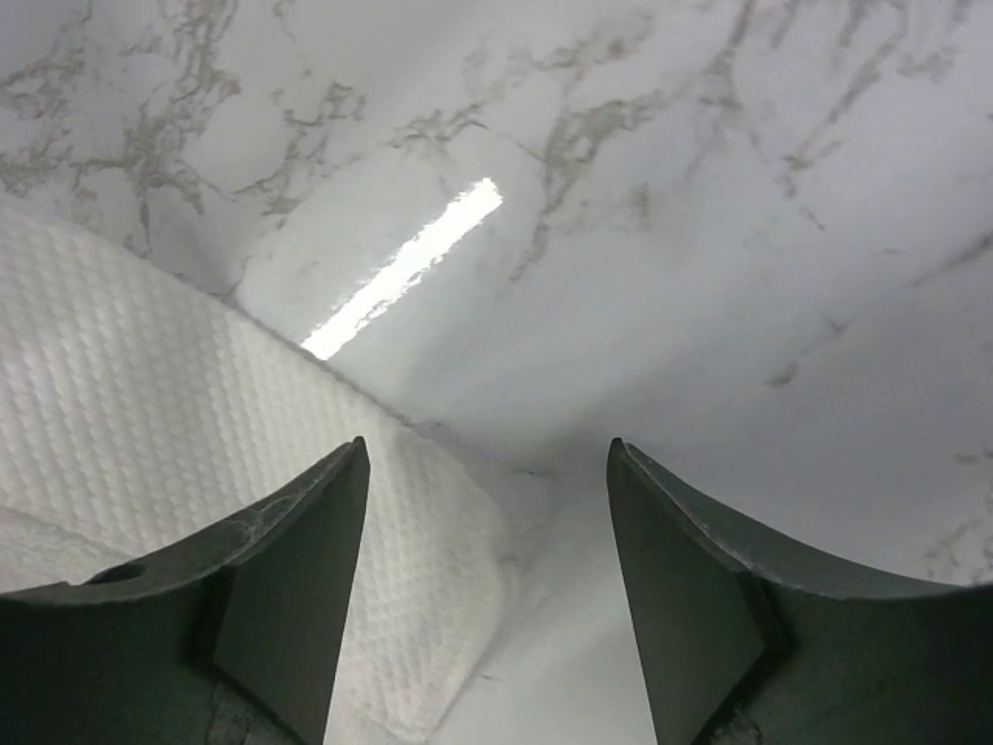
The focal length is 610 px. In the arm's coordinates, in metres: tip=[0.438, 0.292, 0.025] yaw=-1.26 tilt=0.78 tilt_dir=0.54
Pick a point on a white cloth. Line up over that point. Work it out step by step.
White cloth: pixel (157, 412)
Spot straight below the gripper: (496, 447)
Offset right in the image ≈ -0.101 m
Offset up in the image ≈ 0.007 m
Image right, in the arm's axes = (cos(yaw), sin(yaw)) = (cos(-1.26), sin(-1.26)) = (0.306, -0.952)
Image up, in the arm's axes = (-sin(yaw), cos(yaw)) = (0.952, 0.306)
Move = offset right × image right + offset up × image up = -0.101 × (0.306, -0.952) + 0.007 × (0.952, 0.306) = (-0.024, 0.098) m
New position = tip + move = (0.438, 0.292) + (-0.024, 0.098) = (0.414, 0.390) m
Distance to move = √((-0.024)² + 0.098²) = 0.101 m
Lined up already (within 0.02 m)? 0.101 ≥ 0.02, so no
